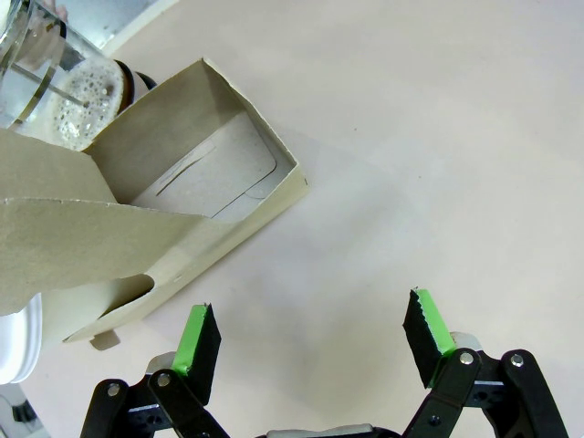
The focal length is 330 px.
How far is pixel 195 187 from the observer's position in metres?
0.25

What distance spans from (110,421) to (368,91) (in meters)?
0.25

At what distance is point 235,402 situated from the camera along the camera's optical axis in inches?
9.34

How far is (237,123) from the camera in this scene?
0.25m

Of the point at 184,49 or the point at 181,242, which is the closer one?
the point at 181,242

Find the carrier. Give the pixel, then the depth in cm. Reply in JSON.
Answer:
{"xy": [192, 196], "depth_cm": 25.2}

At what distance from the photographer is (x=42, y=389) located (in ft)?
0.88

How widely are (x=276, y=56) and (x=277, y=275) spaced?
176 mm

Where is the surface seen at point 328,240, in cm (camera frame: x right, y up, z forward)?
(2.6, -1.2, 23.6)

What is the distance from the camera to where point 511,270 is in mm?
214

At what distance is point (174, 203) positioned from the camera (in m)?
0.25

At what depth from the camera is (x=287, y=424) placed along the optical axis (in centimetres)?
23.0

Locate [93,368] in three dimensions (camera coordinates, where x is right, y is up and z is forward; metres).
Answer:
(-0.192, -0.140, 0.258)

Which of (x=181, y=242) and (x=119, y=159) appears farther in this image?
(x=119, y=159)

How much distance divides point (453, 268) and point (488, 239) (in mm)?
37

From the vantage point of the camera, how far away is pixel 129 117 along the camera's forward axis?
0.17 meters

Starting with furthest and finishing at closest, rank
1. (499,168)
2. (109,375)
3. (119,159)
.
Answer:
(109,375), (499,168), (119,159)

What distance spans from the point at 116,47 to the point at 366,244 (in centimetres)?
31.1

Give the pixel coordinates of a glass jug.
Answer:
[64,87]
